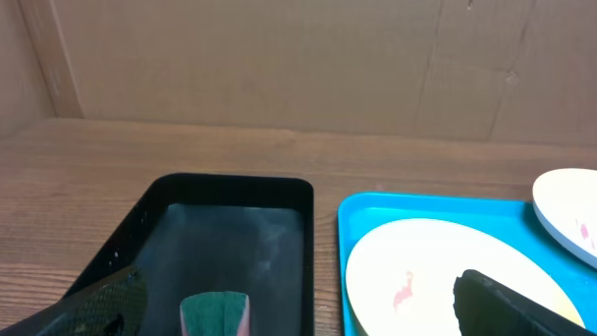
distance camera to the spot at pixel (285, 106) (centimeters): 60
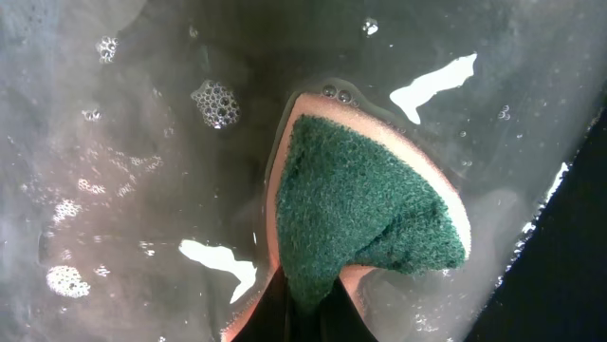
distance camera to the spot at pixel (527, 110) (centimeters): 9
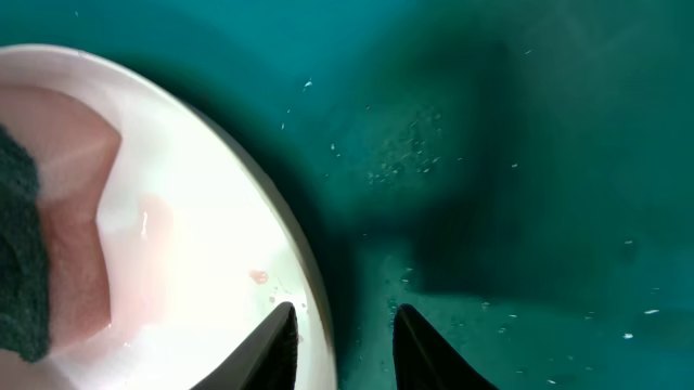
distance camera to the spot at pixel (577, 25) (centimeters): 8
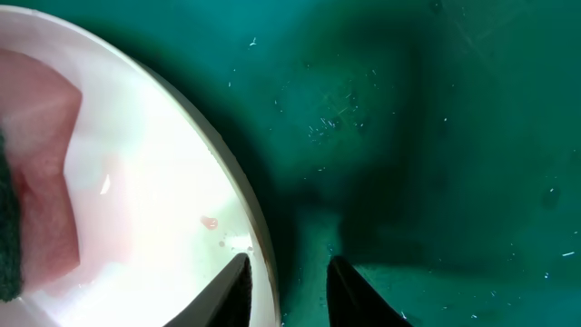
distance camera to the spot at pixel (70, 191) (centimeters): 13
